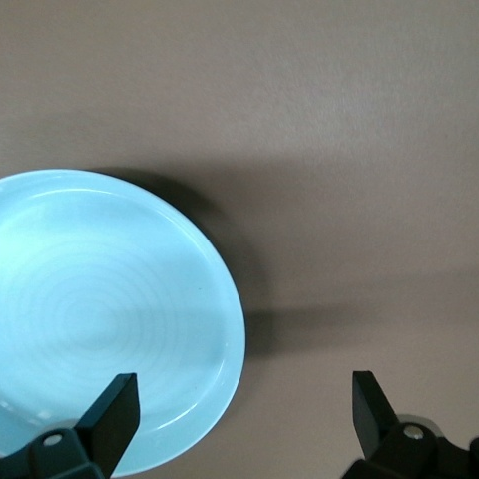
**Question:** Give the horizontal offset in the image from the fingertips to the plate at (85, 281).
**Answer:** The side offset from the fingertips to the plate at (85, 281) works out to 97 mm to the left.

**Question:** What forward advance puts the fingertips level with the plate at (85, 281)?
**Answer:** Projected onto the approach axis, the distance from the fingertips to the plate at (85, 281) comes to 65 mm.

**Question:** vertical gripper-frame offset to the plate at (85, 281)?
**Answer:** Measured in the wrist cam image, the plate at (85, 281)'s vertical distance from the end effector's aim line is 29 mm up.

